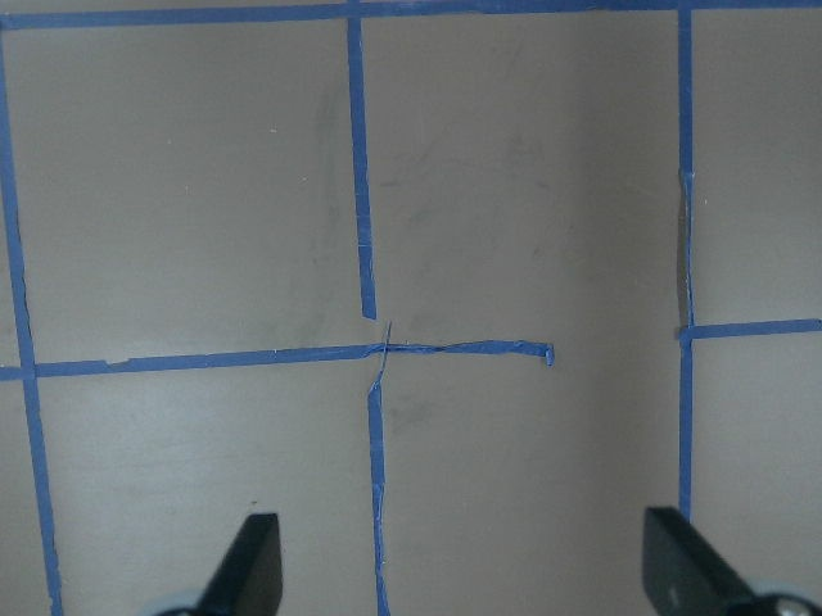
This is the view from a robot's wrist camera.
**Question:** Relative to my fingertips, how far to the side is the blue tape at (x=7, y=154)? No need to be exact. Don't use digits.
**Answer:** Left: twenty-nine centimetres.

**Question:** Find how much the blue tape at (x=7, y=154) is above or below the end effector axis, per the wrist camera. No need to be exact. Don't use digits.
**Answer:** Up: fourteen centimetres.

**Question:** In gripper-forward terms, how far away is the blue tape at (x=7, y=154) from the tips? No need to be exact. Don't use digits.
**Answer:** Twenty-six centimetres.

